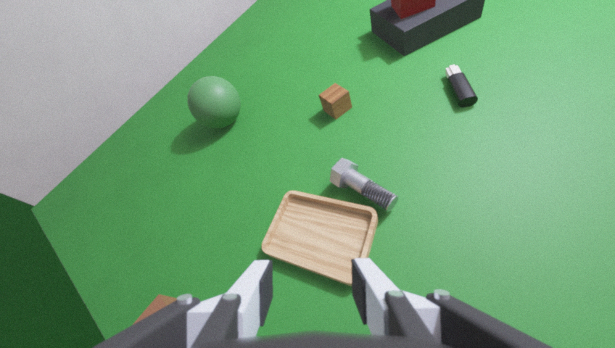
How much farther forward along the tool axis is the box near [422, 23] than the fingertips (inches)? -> 6.3 inches.
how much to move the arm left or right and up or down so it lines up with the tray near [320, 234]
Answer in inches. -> Right: 0.3 inches; up: 0.2 inches.
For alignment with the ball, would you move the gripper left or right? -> Left.
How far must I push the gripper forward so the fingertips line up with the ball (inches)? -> 6.7 inches.
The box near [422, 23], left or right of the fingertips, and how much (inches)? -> Right: 5.2 inches.
